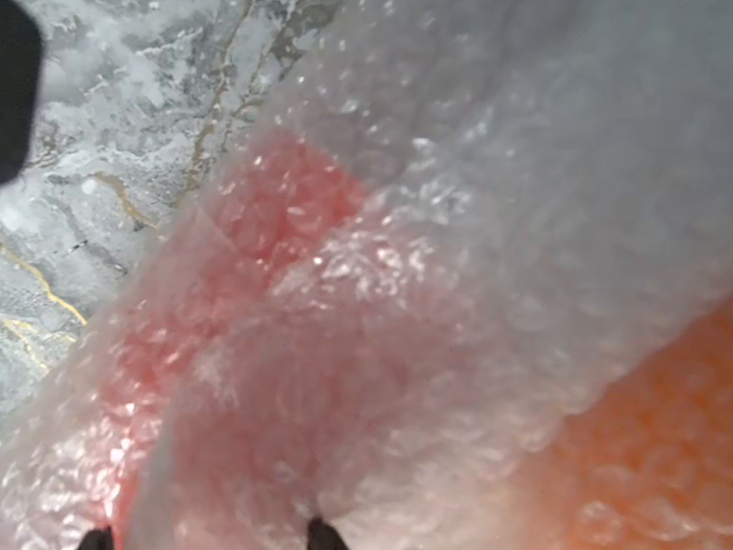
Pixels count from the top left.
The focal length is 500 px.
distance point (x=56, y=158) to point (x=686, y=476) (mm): 177
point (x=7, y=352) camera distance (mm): 149
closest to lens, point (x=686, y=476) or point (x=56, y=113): point (x=686, y=476)
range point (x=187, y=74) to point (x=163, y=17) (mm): 18
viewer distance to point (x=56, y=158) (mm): 147
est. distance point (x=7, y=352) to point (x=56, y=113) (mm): 80
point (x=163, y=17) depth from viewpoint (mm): 152
